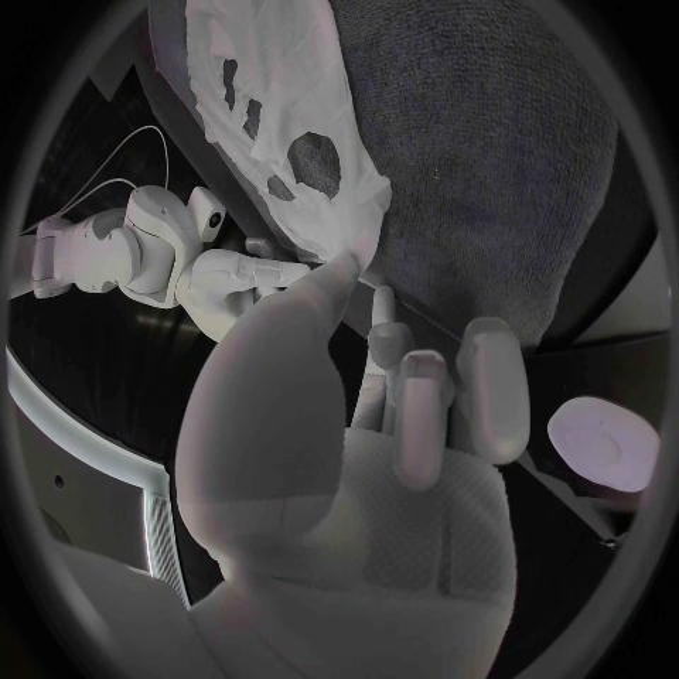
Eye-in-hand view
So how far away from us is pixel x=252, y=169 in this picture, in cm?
14.0 centimetres

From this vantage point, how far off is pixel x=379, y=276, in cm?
13.5 centimetres

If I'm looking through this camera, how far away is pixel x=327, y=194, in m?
0.106 metres

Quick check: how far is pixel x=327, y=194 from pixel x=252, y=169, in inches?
3.9 inches

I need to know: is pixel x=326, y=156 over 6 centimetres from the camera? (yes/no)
yes

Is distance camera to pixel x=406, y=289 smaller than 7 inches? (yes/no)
yes

